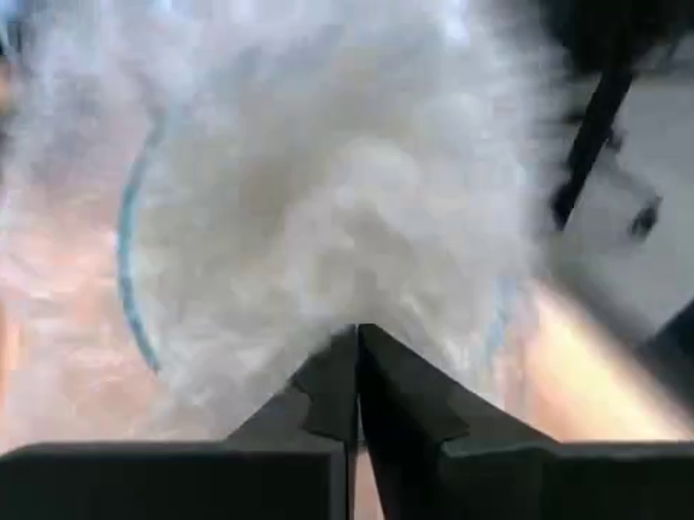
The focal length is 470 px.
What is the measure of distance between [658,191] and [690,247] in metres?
0.258

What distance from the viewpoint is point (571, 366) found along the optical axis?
0.197 metres

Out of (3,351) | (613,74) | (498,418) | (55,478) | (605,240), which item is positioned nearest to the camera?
(55,478)

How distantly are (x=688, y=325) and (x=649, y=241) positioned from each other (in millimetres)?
1016

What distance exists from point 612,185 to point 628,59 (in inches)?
49.46

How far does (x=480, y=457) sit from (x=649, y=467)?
1.4cm

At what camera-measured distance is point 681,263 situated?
1.268 m

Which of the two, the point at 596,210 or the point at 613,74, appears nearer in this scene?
the point at 613,74

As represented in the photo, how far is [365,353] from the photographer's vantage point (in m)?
0.088

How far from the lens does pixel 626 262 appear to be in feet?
4.132

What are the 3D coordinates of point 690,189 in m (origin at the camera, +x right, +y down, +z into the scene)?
(1.055, -0.216, 1.518)

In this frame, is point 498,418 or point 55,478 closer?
point 55,478

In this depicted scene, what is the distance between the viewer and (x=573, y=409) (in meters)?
0.185

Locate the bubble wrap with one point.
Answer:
(352, 309)

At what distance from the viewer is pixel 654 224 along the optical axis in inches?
54.38

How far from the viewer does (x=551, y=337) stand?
20.8cm

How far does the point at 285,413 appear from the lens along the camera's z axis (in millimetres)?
63

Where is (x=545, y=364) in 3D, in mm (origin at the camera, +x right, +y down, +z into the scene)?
(81, 43, 199)
